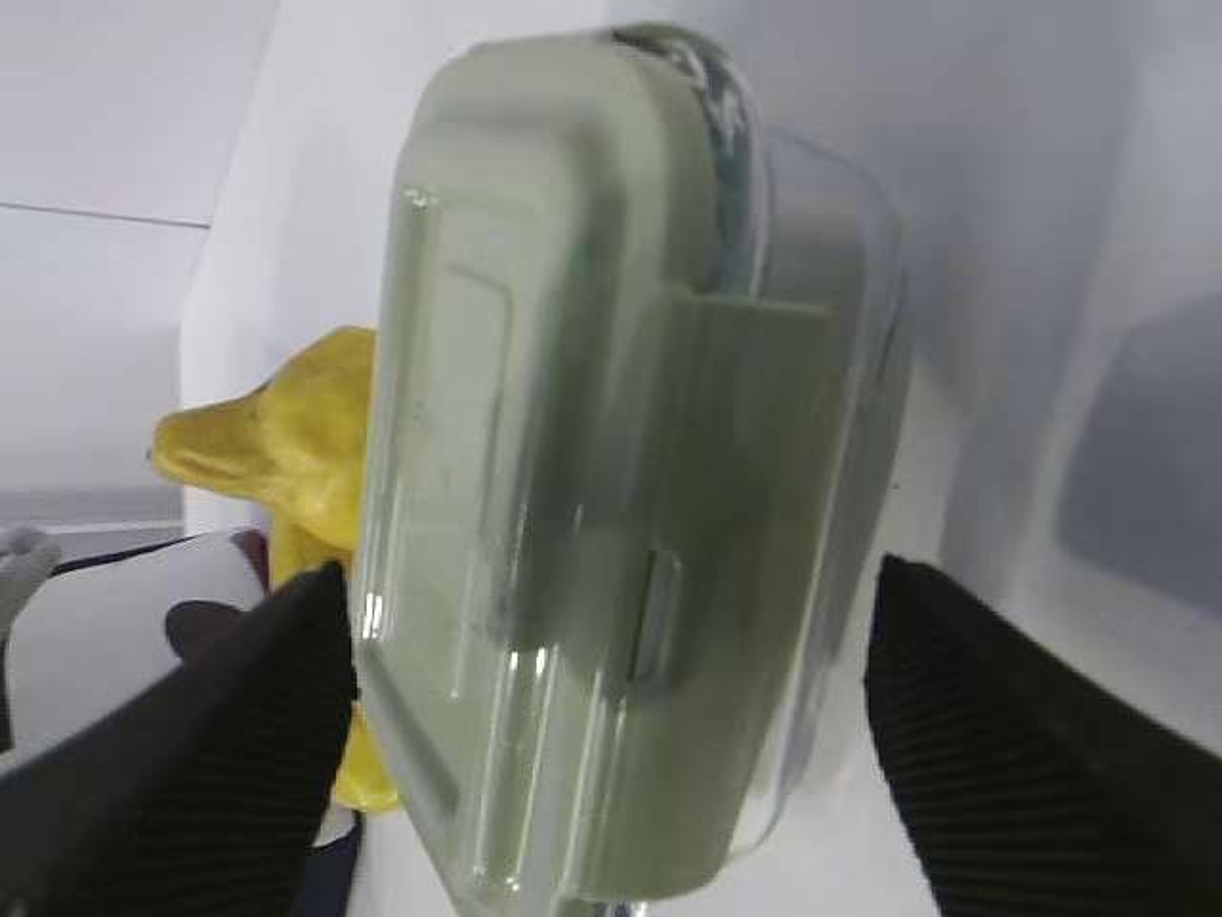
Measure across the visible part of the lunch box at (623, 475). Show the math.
Physical size ≈ 9.7 cm
Opposite edges: (369, 450), (880, 502)
Size in pixels = √((880 - 369)² + (502 - 450)²) = 514 px
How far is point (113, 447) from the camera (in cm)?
108.6
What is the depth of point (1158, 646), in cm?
12.0
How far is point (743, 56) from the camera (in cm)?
19.1
